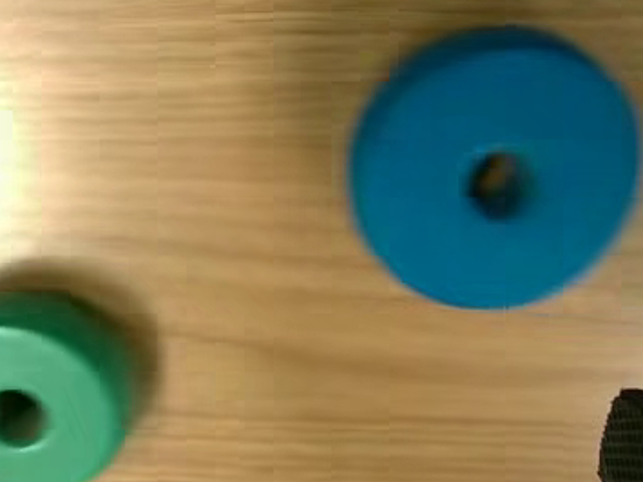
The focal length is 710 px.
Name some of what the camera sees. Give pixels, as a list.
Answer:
- dark blue ring (495, 171)

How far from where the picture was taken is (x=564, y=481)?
0.728ft

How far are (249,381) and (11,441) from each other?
0.212ft

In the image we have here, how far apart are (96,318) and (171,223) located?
0.035 m

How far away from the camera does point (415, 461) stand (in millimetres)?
216

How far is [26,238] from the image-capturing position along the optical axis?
18.0 centimetres

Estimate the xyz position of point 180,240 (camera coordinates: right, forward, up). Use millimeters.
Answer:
(-37, 183, 0)

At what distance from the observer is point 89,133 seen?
170 mm

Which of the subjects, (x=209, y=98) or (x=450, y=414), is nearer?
(x=209, y=98)

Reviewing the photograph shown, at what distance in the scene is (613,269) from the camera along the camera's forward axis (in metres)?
0.194

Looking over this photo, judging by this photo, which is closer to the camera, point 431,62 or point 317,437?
point 431,62

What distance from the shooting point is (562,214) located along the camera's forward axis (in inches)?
6.49

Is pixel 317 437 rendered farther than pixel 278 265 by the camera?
Yes

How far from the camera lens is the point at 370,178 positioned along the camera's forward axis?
161mm

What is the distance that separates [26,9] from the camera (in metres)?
0.157

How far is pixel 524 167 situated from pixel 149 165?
9.0 cm

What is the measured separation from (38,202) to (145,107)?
3.8 cm

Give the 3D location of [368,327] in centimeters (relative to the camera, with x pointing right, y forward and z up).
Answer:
(1.2, 19.7, -2.3)
